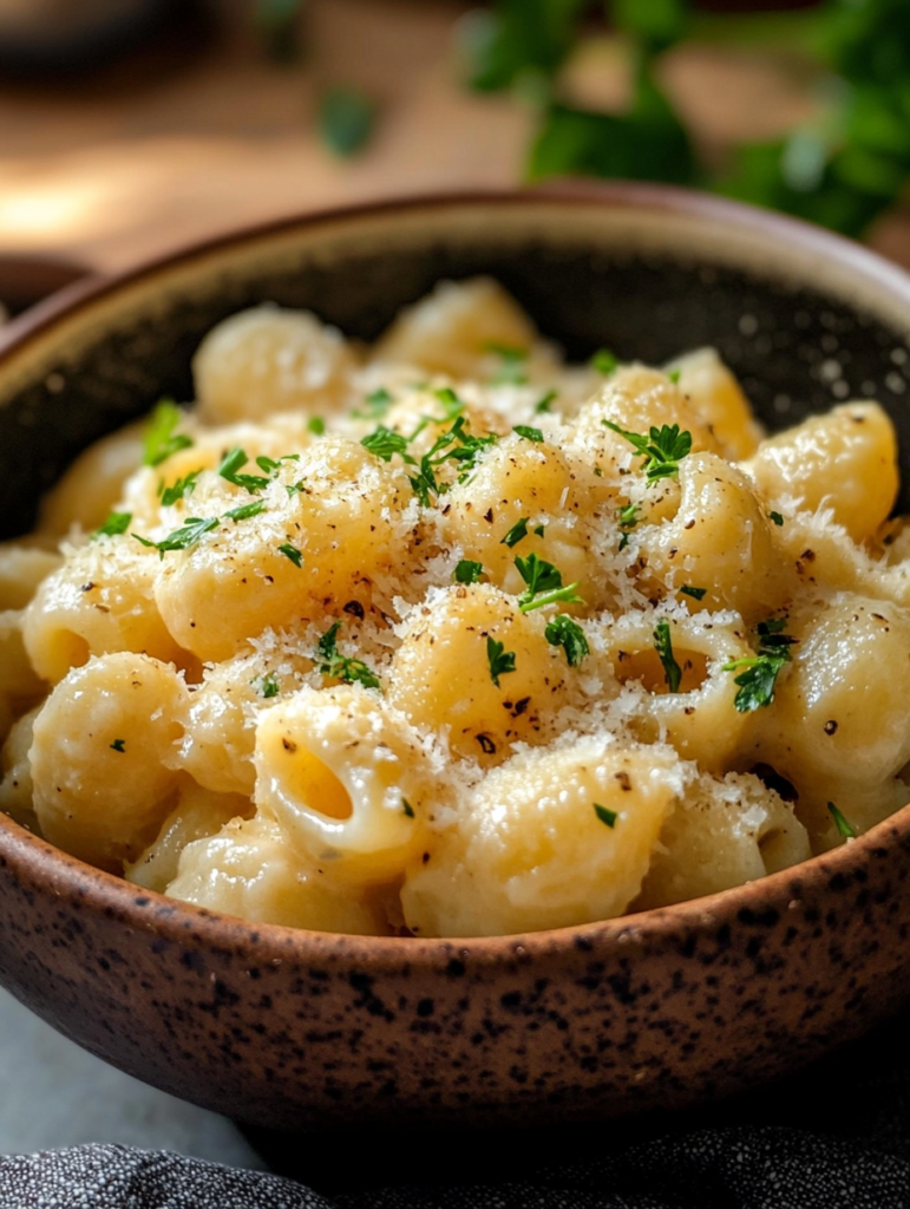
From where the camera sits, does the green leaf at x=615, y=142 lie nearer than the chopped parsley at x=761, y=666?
Nope
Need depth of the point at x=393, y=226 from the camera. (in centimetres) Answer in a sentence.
From the viewpoint of this photo, the point at x=393, y=226 is 41.2 cm away.
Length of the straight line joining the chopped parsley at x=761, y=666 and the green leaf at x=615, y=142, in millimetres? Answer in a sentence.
Between the chopped parsley at x=761, y=666 and the green leaf at x=615, y=142, the distance is 225 mm.
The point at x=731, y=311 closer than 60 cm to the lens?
Yep
